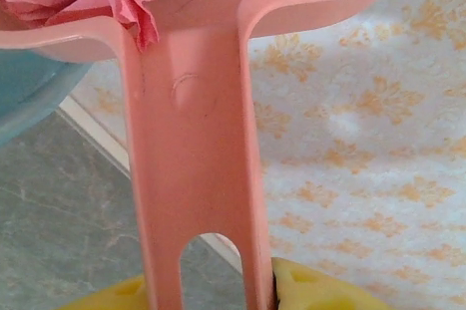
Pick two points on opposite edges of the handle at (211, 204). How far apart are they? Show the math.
Real size ~ 2.5 cm
Edges: (138, 213), (263, 198)
Size in pixels = sqrt((263 - 138)**2 + (213 - 198)**2) = 126 px
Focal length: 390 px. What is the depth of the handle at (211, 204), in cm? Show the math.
Depth = focal length * real size / size in pixels = 390 * 2.5 / 126 = 7.7 cm
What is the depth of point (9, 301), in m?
0.409
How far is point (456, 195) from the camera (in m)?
0.407
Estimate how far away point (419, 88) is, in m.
0.320
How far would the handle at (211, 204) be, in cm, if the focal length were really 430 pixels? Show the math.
Depth = focal length * real size / size in pixels = 430 * 2.5 / 126 = 8.5 cm
